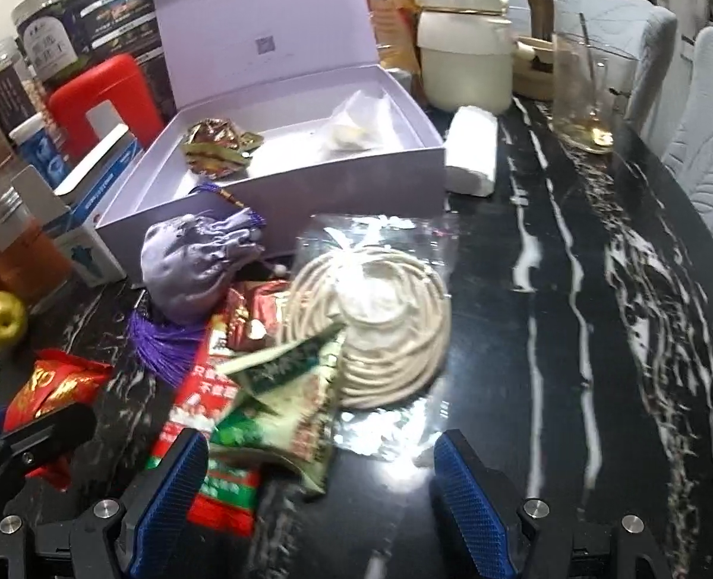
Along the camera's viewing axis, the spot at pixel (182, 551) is 0.113 metres out.
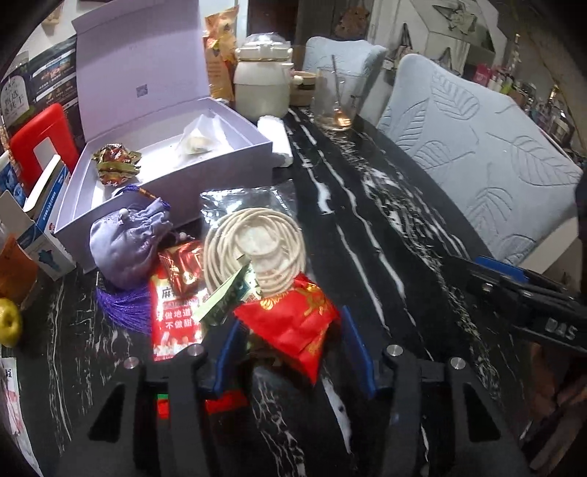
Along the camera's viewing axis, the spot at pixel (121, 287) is 0.140 metres out.
